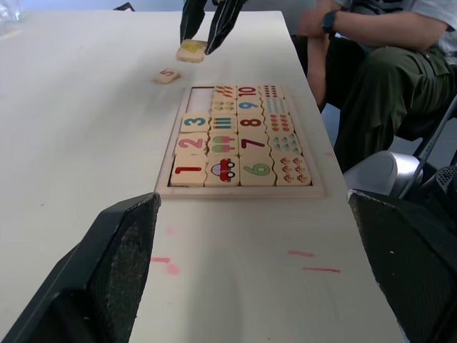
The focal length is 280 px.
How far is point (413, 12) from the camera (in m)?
0.814
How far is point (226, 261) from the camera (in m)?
0.178
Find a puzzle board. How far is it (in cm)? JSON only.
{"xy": [238, 143], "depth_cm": 27.1}
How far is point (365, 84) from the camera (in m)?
0.810
